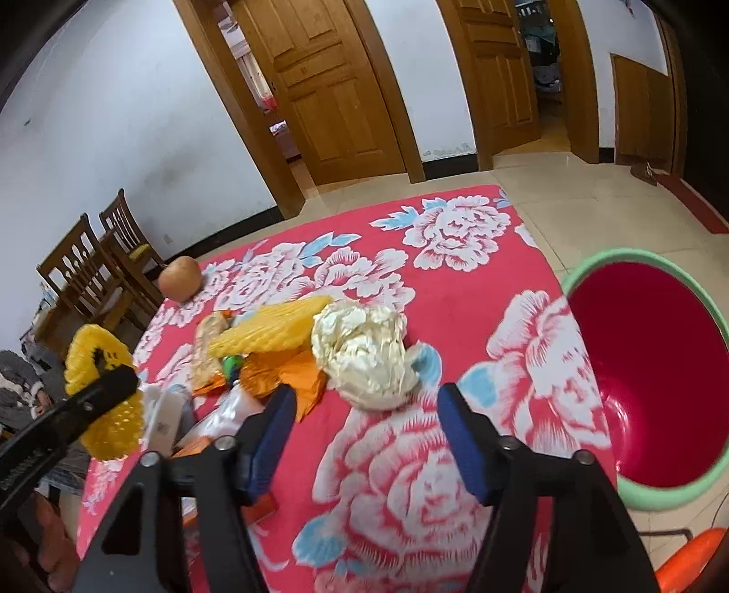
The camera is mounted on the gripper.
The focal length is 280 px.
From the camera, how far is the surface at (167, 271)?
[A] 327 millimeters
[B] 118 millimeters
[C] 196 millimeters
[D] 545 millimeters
A
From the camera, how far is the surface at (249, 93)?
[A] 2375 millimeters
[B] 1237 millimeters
B
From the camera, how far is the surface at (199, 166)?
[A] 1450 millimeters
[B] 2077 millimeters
A
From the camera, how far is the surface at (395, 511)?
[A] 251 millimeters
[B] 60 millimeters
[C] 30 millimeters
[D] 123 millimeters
D
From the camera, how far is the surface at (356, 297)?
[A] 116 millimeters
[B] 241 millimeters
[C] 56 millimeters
B
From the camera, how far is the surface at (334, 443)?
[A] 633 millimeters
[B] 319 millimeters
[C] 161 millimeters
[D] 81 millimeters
C
